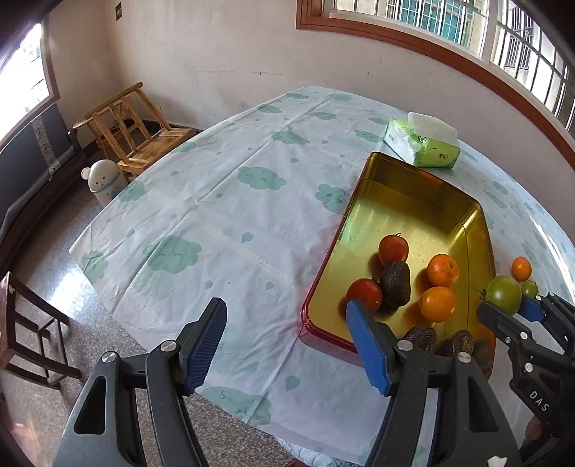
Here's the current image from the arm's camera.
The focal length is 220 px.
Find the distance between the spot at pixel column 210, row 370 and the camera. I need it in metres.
0.151 m from the camera.

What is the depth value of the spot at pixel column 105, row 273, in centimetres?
Somewhere near 19.4 cm.

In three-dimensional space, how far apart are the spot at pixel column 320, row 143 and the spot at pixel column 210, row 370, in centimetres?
Somewhere around 35.3 cm.

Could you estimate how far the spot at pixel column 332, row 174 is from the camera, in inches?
11.5 in from the camera.

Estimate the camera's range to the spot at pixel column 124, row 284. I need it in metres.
Around 0.188 m.

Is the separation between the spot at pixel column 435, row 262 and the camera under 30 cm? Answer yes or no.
Yes

